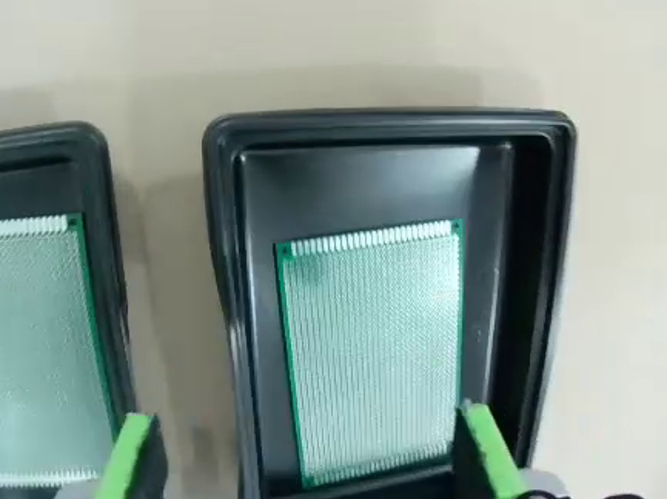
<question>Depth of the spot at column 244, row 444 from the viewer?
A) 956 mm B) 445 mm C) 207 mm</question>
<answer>C</answer>
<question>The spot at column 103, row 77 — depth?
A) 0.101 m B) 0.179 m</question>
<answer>B</answer>
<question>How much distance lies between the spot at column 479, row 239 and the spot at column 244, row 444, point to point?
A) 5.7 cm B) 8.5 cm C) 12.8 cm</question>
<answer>C</answer>
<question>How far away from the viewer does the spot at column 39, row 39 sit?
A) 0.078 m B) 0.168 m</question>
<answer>B</answer>
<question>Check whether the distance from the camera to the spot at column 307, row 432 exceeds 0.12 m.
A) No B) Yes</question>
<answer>B</answer>
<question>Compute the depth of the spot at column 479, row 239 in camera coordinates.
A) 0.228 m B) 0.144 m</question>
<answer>A</answer>
